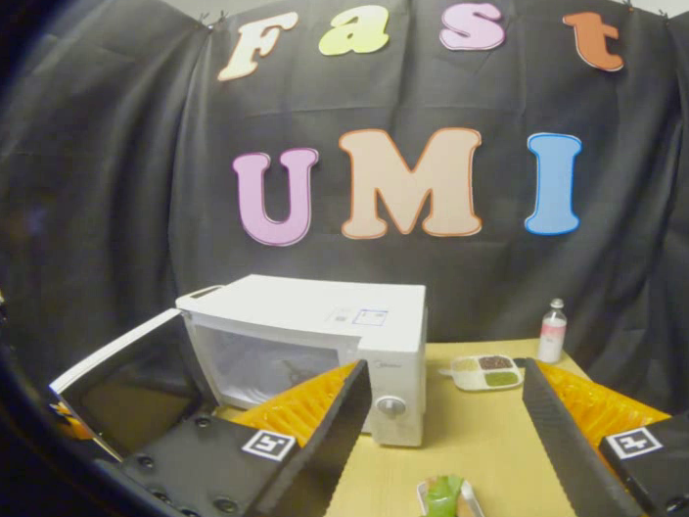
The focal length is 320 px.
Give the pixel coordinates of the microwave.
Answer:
(311,343)

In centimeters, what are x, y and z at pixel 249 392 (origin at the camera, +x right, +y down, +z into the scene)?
(-21.7, 30.1, 57.0)

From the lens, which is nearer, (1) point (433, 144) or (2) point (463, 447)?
(2) point (463, 447)

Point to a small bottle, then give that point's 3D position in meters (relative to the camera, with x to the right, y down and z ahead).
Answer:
(552, 330), at (0.494, 0.218, 0.632)

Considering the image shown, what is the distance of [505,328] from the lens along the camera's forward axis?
80.4 cm

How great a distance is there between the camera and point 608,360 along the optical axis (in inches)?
28.83

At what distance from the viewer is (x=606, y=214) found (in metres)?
0.620

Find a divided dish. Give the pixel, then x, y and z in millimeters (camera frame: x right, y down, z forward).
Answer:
(487,373), at (320, 325, 655)

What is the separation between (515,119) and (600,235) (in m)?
0.441

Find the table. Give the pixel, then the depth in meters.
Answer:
(478, 441), 0.451 meters

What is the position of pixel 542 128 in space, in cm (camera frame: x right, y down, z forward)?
(49.8, -39.3, 63.6)

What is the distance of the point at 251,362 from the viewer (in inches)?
25.70

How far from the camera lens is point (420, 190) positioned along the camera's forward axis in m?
0.782

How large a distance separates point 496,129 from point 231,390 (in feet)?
3.086

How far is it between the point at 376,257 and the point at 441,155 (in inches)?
14.09

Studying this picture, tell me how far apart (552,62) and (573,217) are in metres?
0.528

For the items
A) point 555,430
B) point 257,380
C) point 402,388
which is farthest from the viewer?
point 257,380

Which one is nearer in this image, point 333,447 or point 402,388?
point 333,447

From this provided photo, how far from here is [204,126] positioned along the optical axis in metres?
0.900

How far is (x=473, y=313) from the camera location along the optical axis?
2.690 feet

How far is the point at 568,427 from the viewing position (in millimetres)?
71
